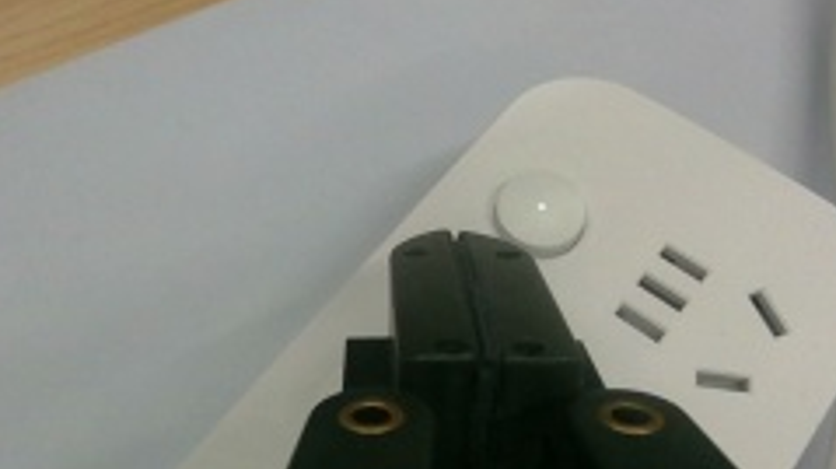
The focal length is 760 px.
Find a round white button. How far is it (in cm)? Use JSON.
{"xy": [540, 201], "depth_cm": 12.4}
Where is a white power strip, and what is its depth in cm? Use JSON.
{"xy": [715, 274], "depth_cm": 12.0}
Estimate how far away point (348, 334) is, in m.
0.107
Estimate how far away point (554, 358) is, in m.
0.079
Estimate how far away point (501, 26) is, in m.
0.179
